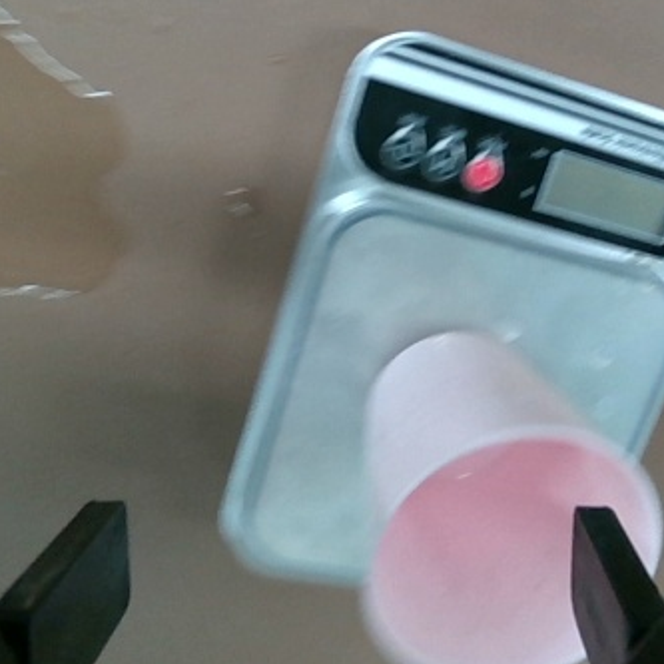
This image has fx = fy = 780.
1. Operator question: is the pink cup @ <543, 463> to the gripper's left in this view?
No
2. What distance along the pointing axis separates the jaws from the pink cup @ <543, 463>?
Close to 0.061 m.
